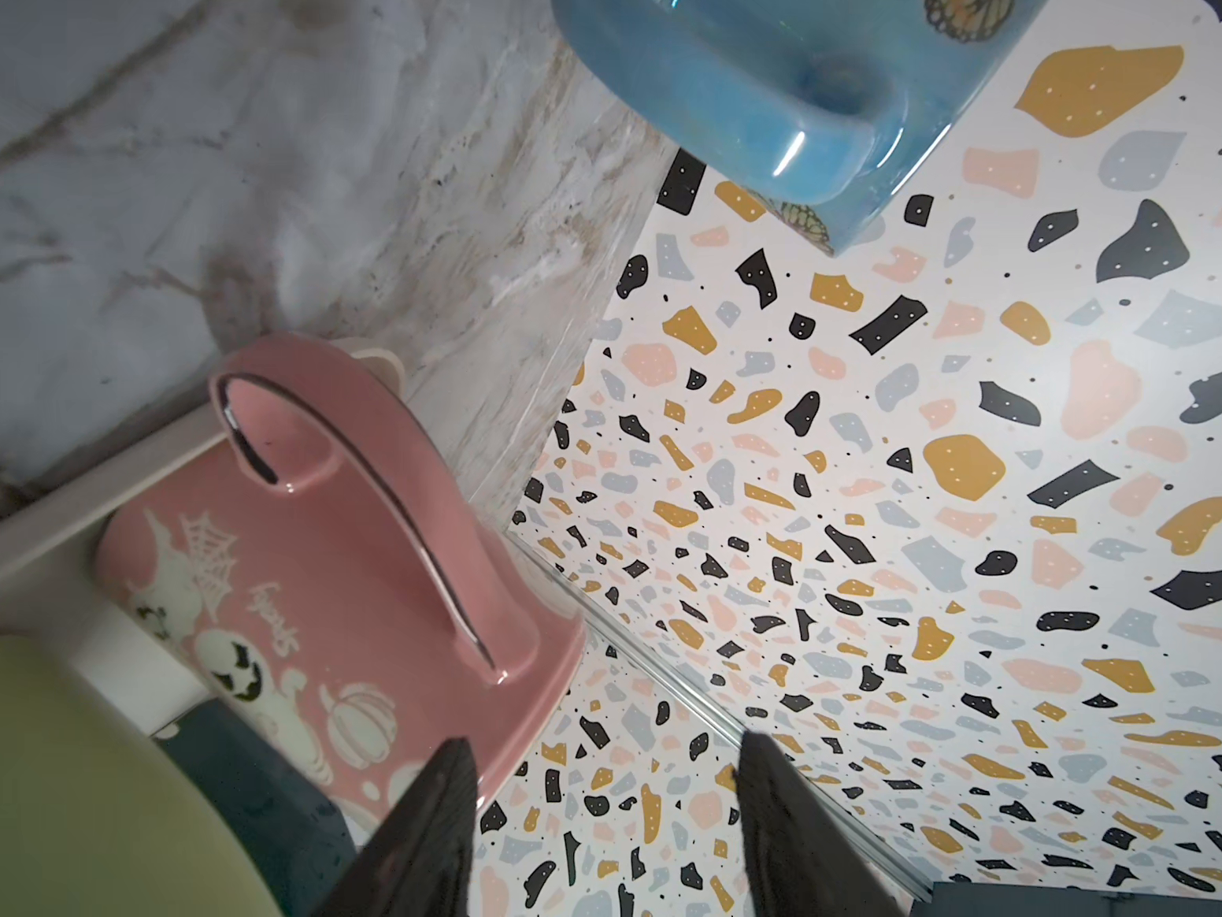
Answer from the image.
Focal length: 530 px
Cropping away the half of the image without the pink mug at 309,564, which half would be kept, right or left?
Left
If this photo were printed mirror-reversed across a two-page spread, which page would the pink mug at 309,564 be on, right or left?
Right
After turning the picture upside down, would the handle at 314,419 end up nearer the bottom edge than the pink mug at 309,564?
Yes
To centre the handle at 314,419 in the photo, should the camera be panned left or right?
Left
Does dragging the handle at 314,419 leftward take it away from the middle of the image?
Yes
